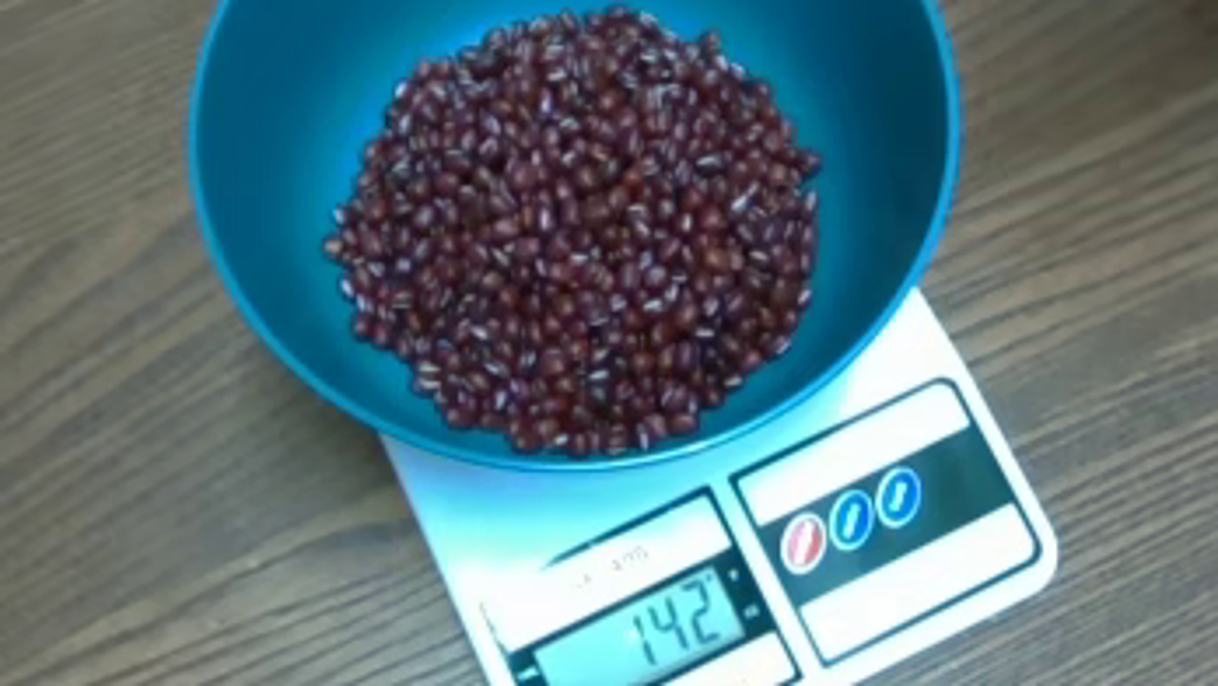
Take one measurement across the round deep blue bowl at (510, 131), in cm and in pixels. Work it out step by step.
Physical span ≈ 16.6 cm
Opposite edges: (187, 131), (960, 131)
Span in pixels = 960 - 187 = 773 px
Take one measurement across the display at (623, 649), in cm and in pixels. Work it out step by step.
Physical span ≈ 5.1 cm
Opposite edges: (550, 684), (728, 601)
Span in pixels = √((728 - 550)² + (684 - 601)²) = 196 px
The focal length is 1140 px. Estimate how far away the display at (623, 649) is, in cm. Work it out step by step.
Distance from the camera = focal length · physical span / span in pixels = 1140 · 5.1 / 196 = 29.7 cm
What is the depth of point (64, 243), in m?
0.354
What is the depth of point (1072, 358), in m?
0.332
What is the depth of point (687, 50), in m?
0.312
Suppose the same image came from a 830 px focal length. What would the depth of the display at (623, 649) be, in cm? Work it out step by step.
Distance from the camera = focal length · physical span / span in pixels = 830 · 5.1 / 196 = 21.6 cm
